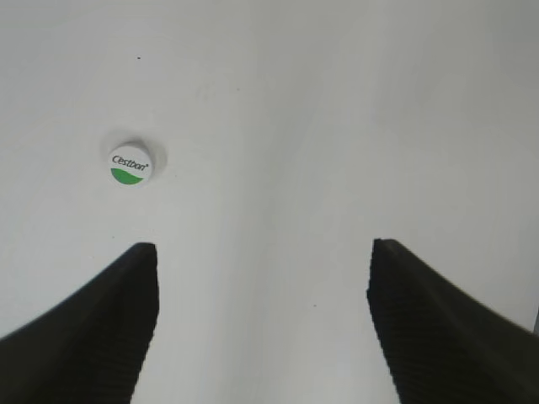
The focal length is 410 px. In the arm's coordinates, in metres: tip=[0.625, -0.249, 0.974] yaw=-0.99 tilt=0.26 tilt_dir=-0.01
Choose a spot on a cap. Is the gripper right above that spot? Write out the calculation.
Cap: pixel (130, 165)
Where the gripper would land: (224, 166)
Offset right in the image ≈ -0.064 m
Offset up in the image ≈ 0.004 m
Image right, in the arm's axes = (cos(yaw), sin(yaw)) = (cos(-0.99), sin(-0.99)) = (0.549, -0.836)
Image up, in the arm's axes = (-sin(yaw), cos(yaw)) = (0.836, 0.549)
Move = offset right × image right + offset up × image up = -0.064 × (0.549, -0.836) + 0.004 × (0.836, 0.549) = (-0.032, 0.056) m
Goal = tip + move = (0.625, -0.249) + (-0.032, 0.056) = (0.593, -0.193) m
Distance to move = √((-0.032)² + 0.056²) = 0.064 m
Lined up (within 0.02 m)? 0.064 ≥ 0.02, so no
